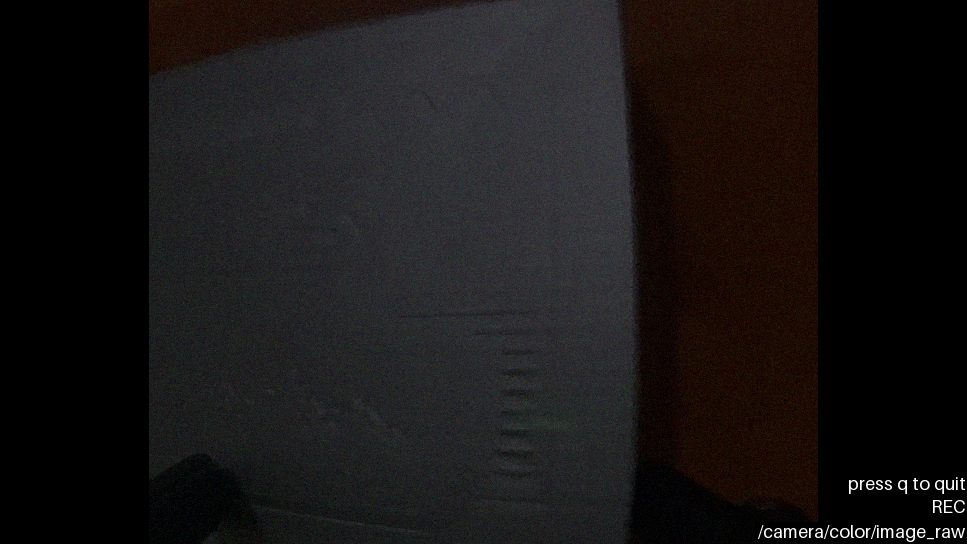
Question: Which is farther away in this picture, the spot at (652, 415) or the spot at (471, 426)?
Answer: the spot at (652, 415)

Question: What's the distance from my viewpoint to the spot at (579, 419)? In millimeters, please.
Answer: 113 millimetres

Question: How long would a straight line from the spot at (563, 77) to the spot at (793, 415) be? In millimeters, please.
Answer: 102 millimetres

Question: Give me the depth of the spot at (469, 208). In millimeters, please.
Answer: 130 millimetres

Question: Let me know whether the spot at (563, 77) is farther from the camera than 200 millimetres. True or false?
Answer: false

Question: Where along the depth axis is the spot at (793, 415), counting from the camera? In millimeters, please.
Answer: 147 millimetres

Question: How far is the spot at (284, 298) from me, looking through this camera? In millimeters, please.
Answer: 135 millimetres

